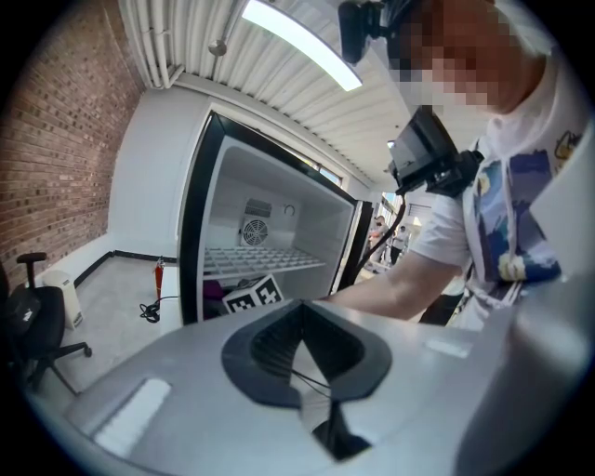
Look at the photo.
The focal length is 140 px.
Of the open fridge at (271, 231) and the surface at (232, 265), the more remote from the camera is the open fridge at (271, 231).
Of the surface at (176, 165) and the surface at (383, 155), the more remote from the camera is the surface at (383, 155).
Of the surface at (224, 127) and the surface at (361, 130), the more remote from the camera is the surface at (361, 130).
Of the surface at (178, 156) and the surface at (310, 277), the more remote from the camera is the surface at (178, 156).
The distance of the surface at (178, 156) from the open fridge at (271, 231) is about 82.5 inches.
From the surface at (310, 277) to the surface at (383, 155) it is 118.3 inches.
